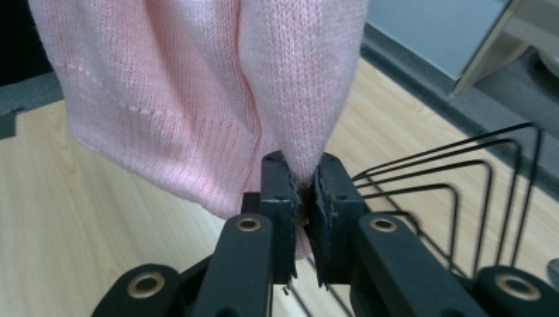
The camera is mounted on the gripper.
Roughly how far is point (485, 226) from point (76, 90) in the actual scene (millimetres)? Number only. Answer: 404
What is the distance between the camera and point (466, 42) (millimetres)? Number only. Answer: 1245
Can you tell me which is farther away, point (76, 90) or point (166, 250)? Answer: point (166, 250)
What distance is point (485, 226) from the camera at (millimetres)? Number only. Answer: 350
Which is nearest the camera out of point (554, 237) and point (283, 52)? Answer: point (283, 52)
